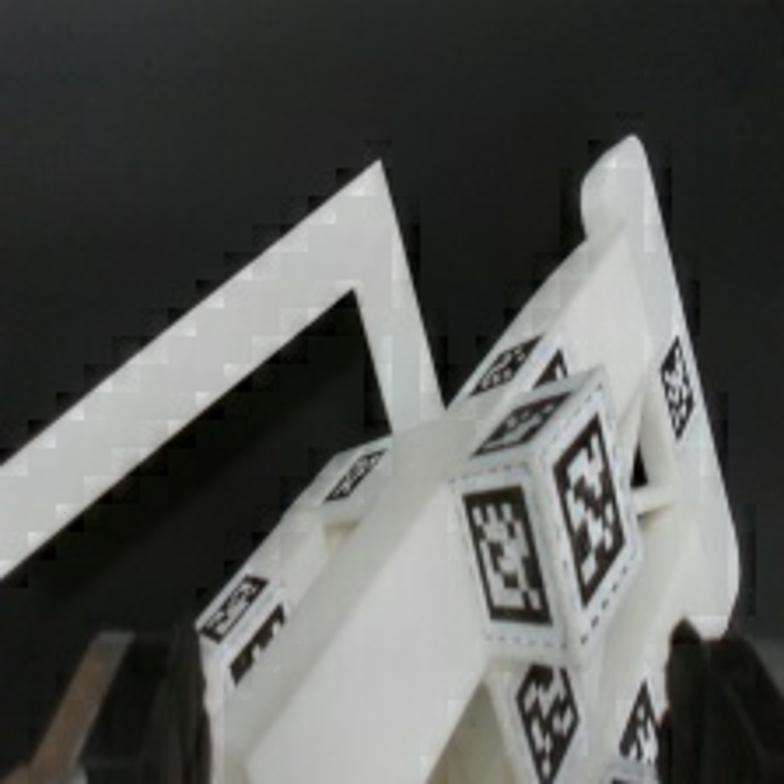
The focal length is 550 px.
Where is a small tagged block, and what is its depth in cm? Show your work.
Pixel: (544, 498)
Edges: (471, 541), (628, 507)
Span in the image = sqrt((628 - 471)^2 + (541 - 507)^2) = 161 px
Real span: about 4.0 cm
Distance = focal length * real span / span in the image = 550 * 4.0 / 161 = 13.7 cm
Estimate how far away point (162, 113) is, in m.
0.227
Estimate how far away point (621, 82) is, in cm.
24.6
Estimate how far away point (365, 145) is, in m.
0.236
